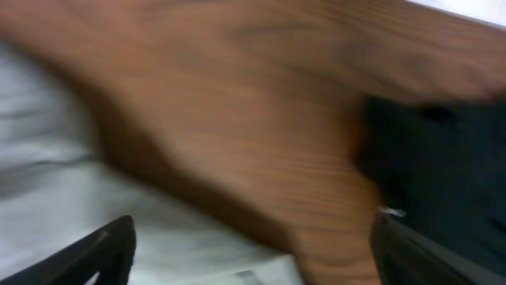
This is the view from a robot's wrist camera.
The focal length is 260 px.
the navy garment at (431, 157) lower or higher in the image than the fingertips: Higher
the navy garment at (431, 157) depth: 31 cm
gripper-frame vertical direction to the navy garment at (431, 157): Down
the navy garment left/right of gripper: Right
